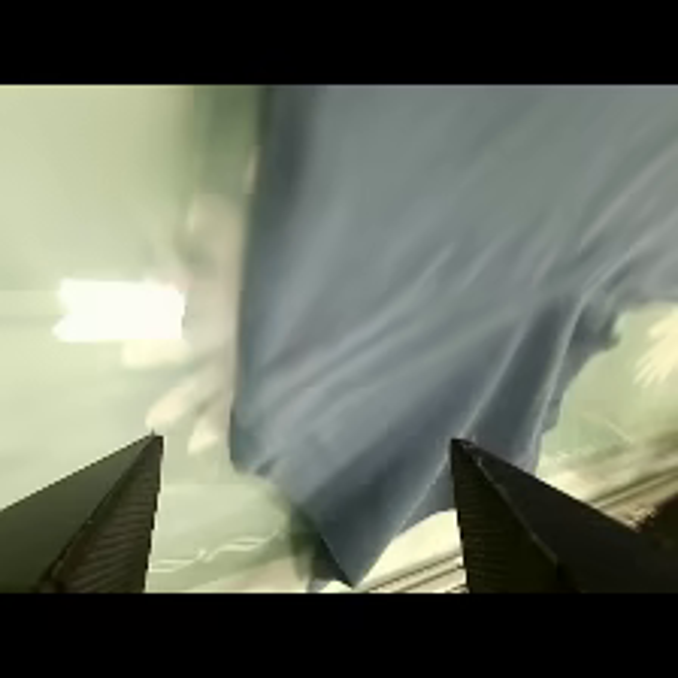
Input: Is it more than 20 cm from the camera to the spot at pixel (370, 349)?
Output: Yep.
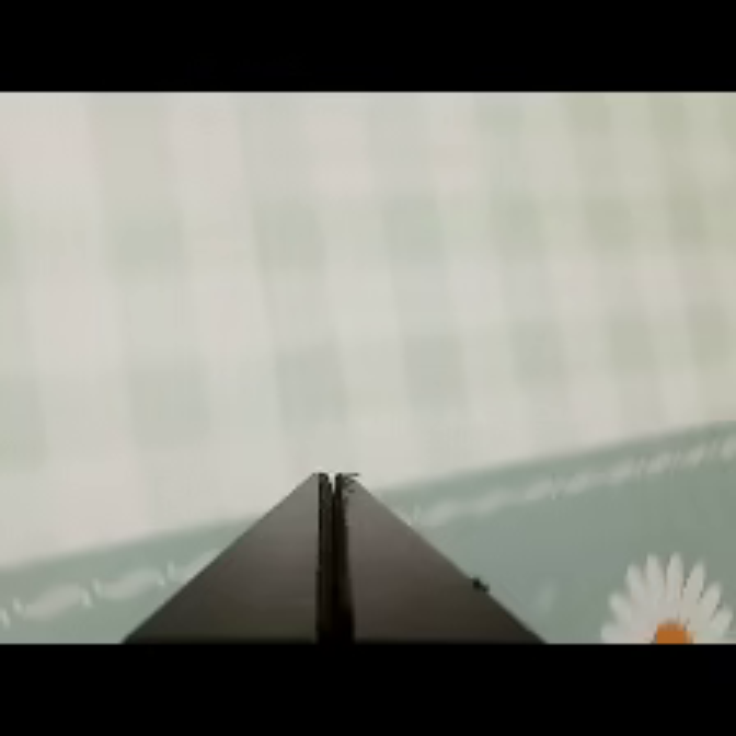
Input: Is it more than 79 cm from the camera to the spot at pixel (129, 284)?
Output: Nope.
